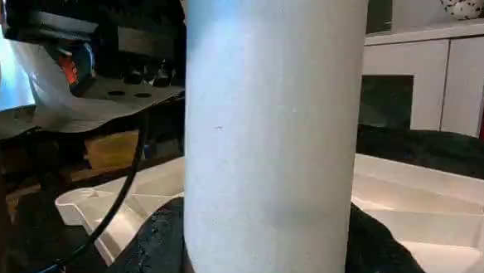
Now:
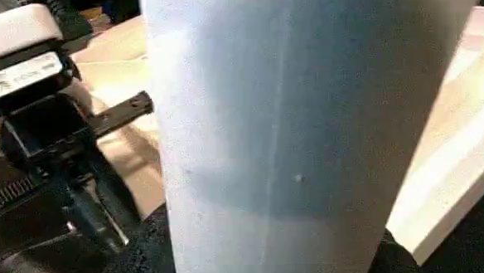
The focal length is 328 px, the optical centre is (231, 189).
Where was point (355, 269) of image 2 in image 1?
on the gripper
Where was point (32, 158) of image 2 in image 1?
out of view
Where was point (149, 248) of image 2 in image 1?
on the gripper
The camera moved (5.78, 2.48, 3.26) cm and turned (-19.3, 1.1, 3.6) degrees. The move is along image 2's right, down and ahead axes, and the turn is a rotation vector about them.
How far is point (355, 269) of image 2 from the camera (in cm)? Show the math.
In image 1: it moves with the camera, so can't triangulate
Depth by eye ≈ 6.2 cm
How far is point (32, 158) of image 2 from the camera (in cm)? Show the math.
In image 1: out of view, so can't triangulate
Depth by eye ≈ 20.7 cm
